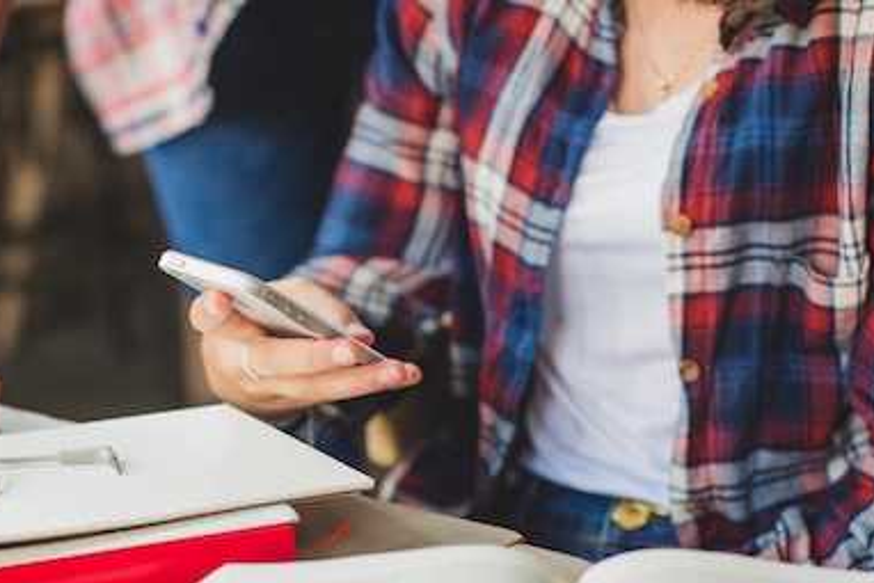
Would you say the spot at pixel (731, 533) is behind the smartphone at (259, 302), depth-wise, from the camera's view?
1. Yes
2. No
1. Yes
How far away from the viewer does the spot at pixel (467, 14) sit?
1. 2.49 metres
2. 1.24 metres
2. 1.24 metres
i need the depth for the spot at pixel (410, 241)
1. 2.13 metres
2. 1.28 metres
2. 1.28 metres
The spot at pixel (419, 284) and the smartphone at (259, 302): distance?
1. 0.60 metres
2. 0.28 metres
2. 0.28 metres
